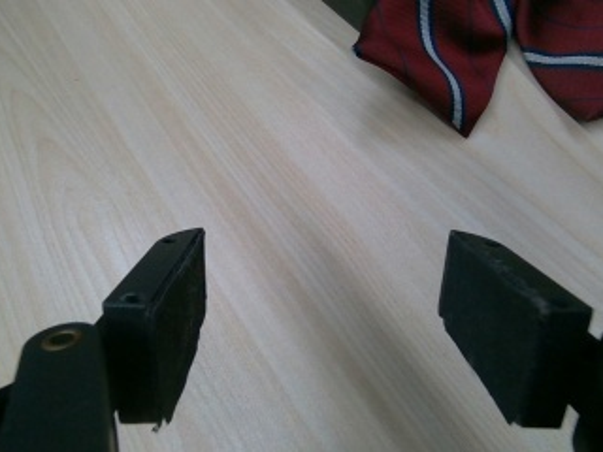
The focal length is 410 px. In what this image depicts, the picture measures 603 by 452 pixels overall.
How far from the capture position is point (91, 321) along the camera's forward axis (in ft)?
0.565

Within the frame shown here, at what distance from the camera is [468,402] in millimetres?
145

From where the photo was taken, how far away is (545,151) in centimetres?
16.9

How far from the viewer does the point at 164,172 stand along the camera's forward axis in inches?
7.51

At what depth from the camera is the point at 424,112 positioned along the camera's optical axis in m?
0.182

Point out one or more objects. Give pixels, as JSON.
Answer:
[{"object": "red striped bow tie", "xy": [451, 48]}]

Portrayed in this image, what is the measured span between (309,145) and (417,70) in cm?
5.3

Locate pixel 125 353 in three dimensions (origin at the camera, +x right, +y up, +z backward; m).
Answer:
(-0.030, -0.021, -0.067)

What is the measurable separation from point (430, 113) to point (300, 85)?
6.1 cm

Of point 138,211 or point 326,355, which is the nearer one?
point 326,355

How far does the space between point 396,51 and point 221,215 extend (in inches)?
3.85

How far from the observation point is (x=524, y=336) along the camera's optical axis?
7.0 cm

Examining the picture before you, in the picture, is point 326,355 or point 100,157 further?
point 100,157

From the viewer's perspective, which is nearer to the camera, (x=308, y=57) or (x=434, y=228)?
(x=434, y=228)

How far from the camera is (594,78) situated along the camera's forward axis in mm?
169

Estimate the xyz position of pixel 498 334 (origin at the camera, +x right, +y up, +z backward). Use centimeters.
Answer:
(3.7, -2.0, -7.8)

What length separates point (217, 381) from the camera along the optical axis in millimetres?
158

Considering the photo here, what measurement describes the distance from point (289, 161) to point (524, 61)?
112 mm
